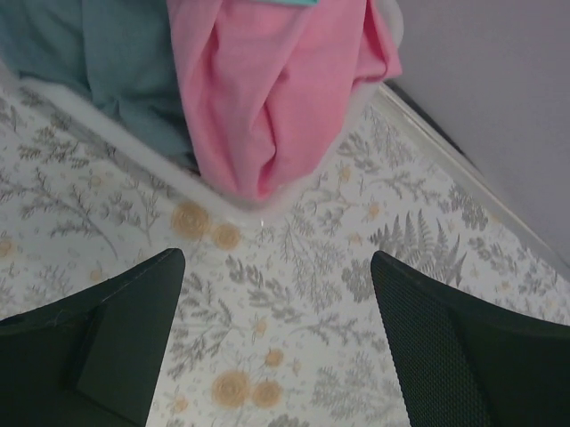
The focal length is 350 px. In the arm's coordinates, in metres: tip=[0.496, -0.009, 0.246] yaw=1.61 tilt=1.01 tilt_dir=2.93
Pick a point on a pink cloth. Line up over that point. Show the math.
Pink cloth: at (270, 73)
Spot straight below the gripper: (198, 251)
Gap right in the picture ~ 0.019 m
Gap up in the picture ~ 0.115 m
Picture right, in the arm's axes = (cos(yaw), sin(yaw)) = (cos(1.61), sin(1.61)) = (-0.039, 0.999)
Picture up, in the arm's axes = (-sin(yaw), cos(yaw)) = (-0.999, -0.039)
Move = gap right * picture right + gap up * picture up = 0.019 * (-0.039, 0.999) + 0.115 * (-0.999, -0.039) = (-0.116, 0.014) m
Target = tip + move = (0.496, -0.009) + (-0.116, 0.014) = (0.380, 0.005) m
Length of the move = sqrt((-0.116)**2 + 0.014**2) = 0.117 m
Already lined up (within 0.02 m)? 0.117 >= 0.02, so no
